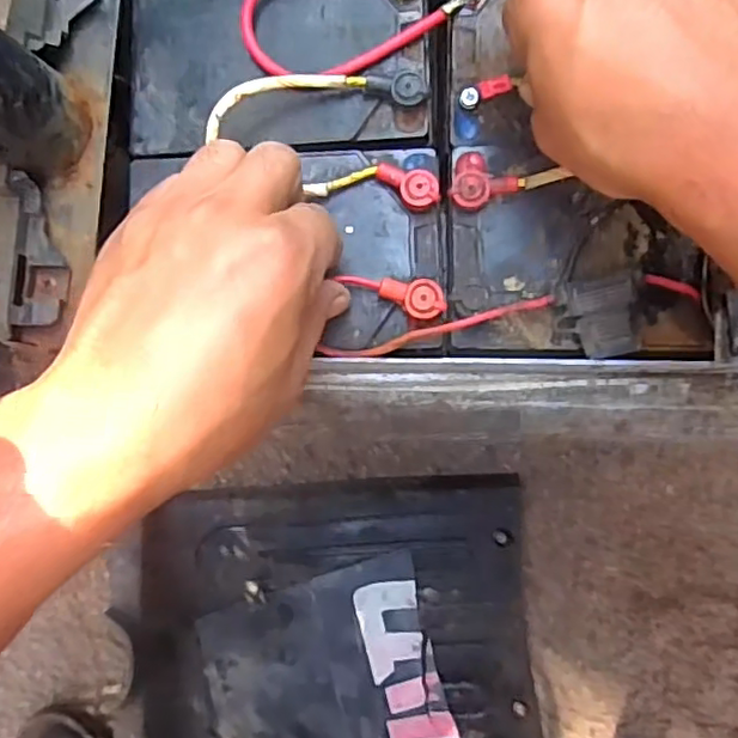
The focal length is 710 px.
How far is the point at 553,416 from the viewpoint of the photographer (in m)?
0.326

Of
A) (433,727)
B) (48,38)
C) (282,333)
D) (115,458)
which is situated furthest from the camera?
(433,727)

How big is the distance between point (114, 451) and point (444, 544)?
408mm

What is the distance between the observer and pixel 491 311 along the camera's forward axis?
311mm

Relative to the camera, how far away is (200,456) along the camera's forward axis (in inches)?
9.01

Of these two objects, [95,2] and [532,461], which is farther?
[532,461]

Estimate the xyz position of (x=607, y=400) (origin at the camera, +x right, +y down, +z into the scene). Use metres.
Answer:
(0.104, 0.013, 0.313)

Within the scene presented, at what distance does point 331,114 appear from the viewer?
0.331 meters

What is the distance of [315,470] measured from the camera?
60.3 cm

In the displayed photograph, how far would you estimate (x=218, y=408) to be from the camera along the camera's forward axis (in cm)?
22.6

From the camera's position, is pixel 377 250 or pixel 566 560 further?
pixel 566 560

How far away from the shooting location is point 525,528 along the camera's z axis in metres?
0.588

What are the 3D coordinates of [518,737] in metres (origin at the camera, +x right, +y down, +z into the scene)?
(0.112, 0.275, 0.564)

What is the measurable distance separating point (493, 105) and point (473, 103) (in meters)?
0.015

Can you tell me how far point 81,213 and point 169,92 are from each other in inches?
3.09

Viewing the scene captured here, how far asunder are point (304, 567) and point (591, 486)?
0.240 meters

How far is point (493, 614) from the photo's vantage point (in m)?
0.573

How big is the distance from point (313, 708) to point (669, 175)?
1.632 feet

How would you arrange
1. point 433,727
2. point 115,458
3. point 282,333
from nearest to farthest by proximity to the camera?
point 115,458 → point 282,333 → point 433,727

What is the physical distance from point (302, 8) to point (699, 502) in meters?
0.484

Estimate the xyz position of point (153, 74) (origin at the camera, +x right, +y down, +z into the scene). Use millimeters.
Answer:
(-108, -148, 342)

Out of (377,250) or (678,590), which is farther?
(678,590)

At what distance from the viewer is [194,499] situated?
0.581 metres
